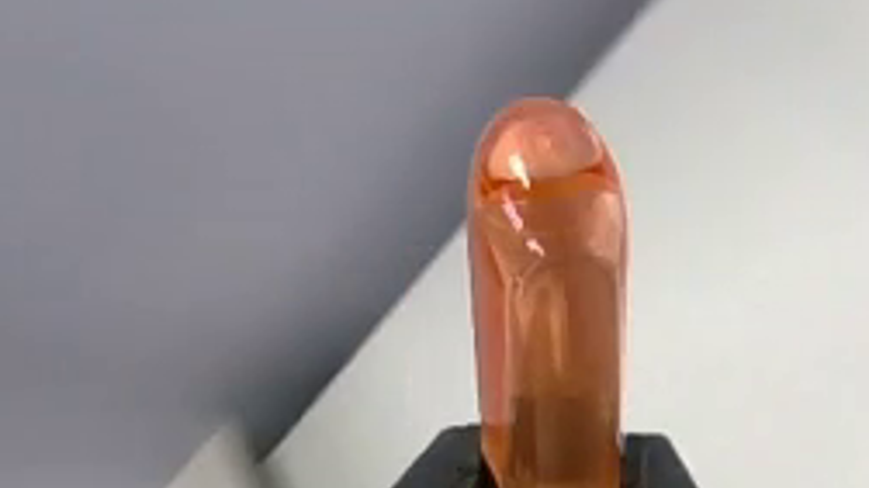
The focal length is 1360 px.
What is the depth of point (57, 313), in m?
0.708
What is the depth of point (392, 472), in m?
0.681
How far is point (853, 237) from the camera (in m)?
0.558
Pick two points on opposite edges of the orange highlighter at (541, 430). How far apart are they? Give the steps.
True span ≈ 1.3 cm
Opposite edges: (482, 430), (617, 430)
Span in pixels = 617 - 482 = 135 px
